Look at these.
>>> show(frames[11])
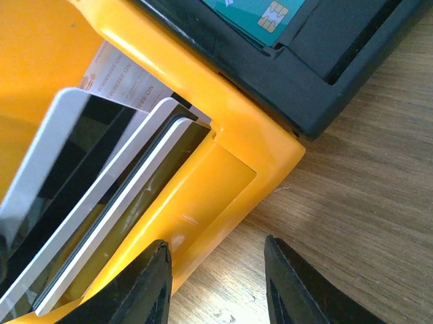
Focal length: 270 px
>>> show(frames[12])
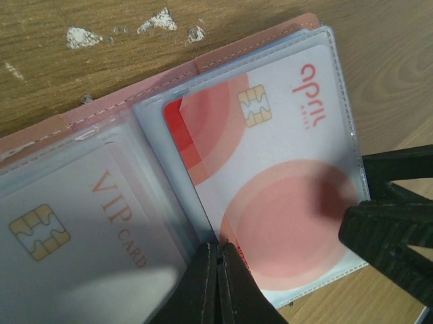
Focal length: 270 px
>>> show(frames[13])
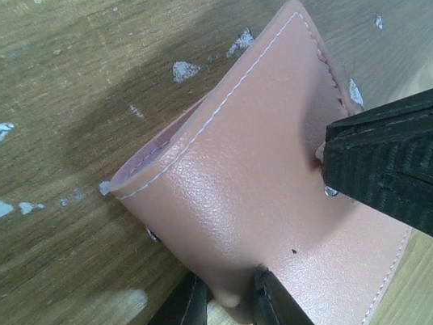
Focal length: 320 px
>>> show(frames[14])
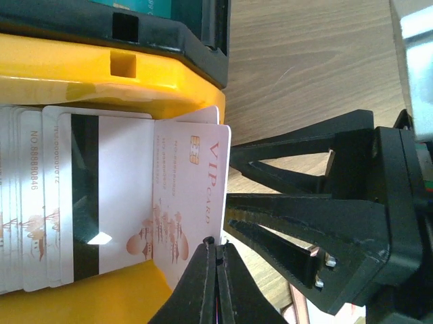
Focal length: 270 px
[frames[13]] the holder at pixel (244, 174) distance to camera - 0.083 meters
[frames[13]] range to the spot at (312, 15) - 0.118 meters
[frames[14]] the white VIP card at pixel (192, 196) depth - 0.113 meters
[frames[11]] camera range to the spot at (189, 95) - 0.070 meters
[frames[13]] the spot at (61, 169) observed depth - 0.076 meters
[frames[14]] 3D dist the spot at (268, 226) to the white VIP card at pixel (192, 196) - 0.034 meters
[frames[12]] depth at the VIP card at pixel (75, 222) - 0.066 meters
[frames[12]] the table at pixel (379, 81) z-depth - 0.151 meters
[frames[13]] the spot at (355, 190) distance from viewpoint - 0.085 meters
